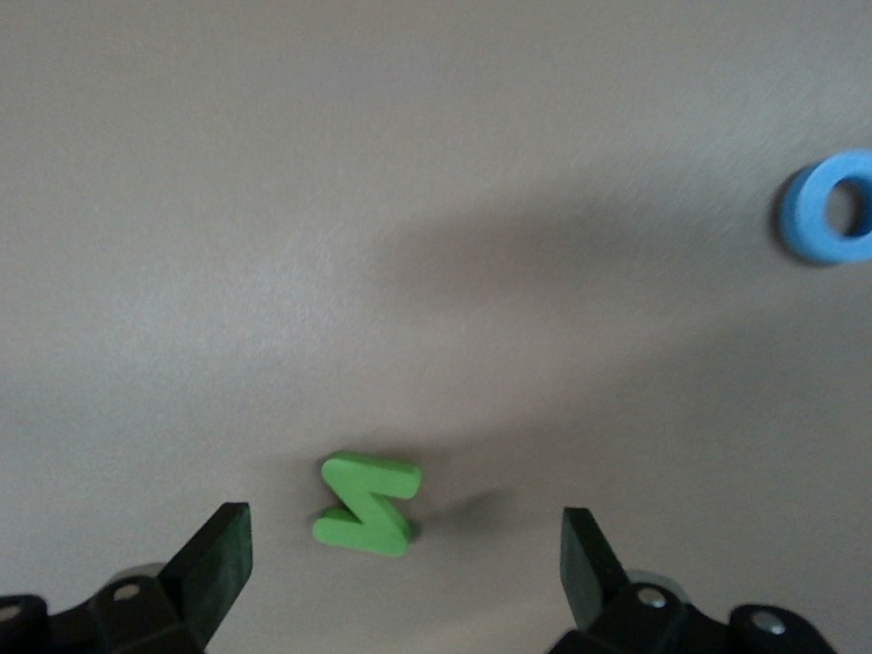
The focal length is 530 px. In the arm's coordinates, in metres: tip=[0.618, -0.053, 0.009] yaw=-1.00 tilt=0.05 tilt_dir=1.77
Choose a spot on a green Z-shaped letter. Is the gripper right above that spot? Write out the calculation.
Green Z-shaped letter: at (364, 504)
Spot straight below the gripper: (411, 514)
Error right in the image ≈ -0.015 m
Error up in the image ≈ 0.006 m
Image right, in the arm's axes = (cos(yaw), sin(yaw)) = (cos(-1.00), sin(-1.00)) = (0.540, -0.841)
Image up, in the arm's axes = (-sin(yaw), cos(yaw)) = (0.841, 0.540)
Move = error right × image right + error up × image up = -0.015 × (0.540, -0.841) + 0.006 × (0.841, 0.540) = (-0.003, 0.016) m
Goal = tip + move = (0.618, -0.053) + (-0.003, 0.016) = (0.615, -0.037) m
Distance to move = √((-0.003)² + 0.016²) = 0.016 m
Lined up (within 0.02 m)? 0.016 < 0.02, so yes
